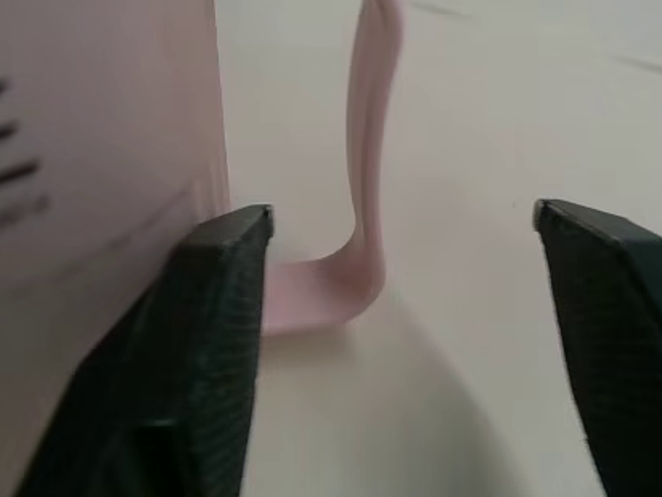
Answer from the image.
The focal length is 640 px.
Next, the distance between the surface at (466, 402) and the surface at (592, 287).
52 mm
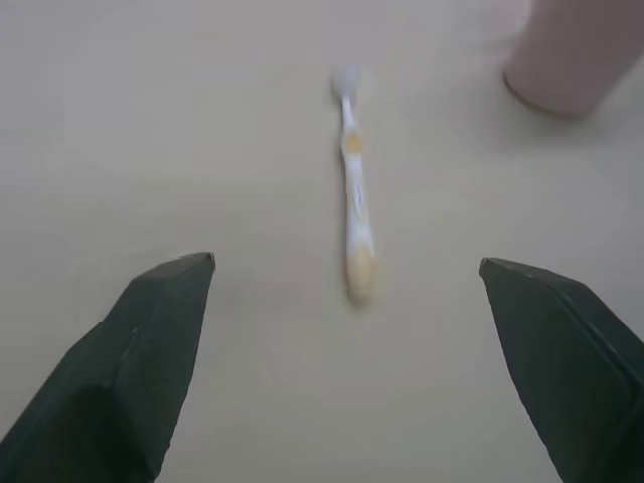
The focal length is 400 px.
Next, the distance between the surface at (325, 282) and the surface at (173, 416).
144 mm
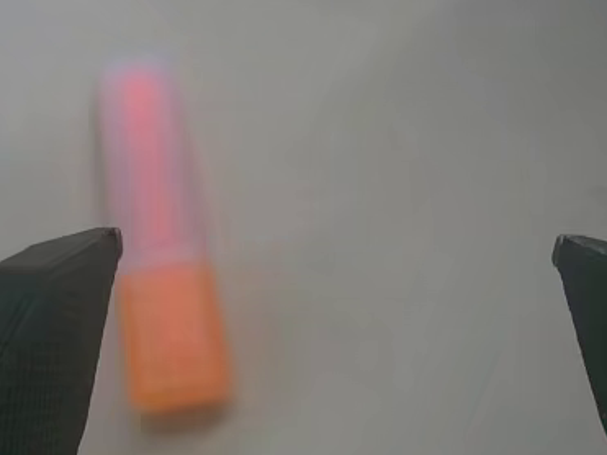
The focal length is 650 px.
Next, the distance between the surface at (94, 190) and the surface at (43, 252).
121 mm
